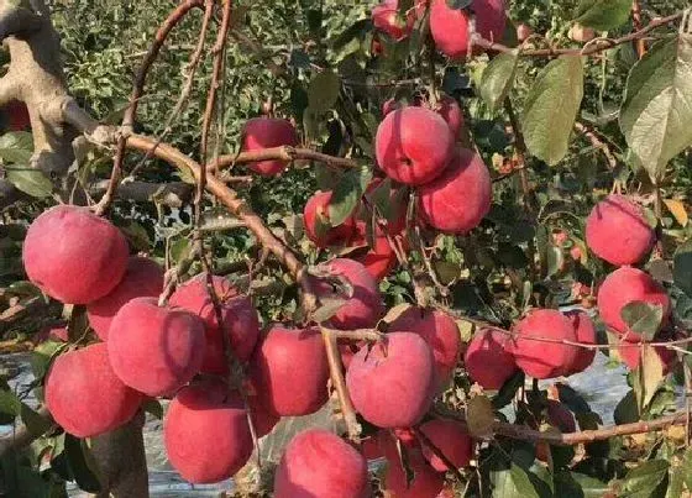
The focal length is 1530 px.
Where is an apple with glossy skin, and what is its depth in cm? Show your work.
Pixel: (74, 255)
Opposite edges: (26, 235), (124, 273)
Apparent span = sqrt((124 - 26)**2 + (273 - 235)**2) = 105 px
Actual span ~ 8.3 cm
Distance = focal length * actual span / apparent span = 1530 * 8.3 / 105 = 120.9 cm
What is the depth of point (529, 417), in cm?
169.8
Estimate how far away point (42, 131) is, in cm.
167.9
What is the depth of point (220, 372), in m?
1.215
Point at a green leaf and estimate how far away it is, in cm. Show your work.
Pixel: (554, 109)
Opposite edges: (541, 160), (566, 57)
Apparent span = sqrt((566 - 541)**2 + (160 - 57)**2) = 106 px
Actual span ~ 8.2 cm
Distance = focal length * actual span / apparent span = 1530 * 8.2 / 106 = 118.4 cm
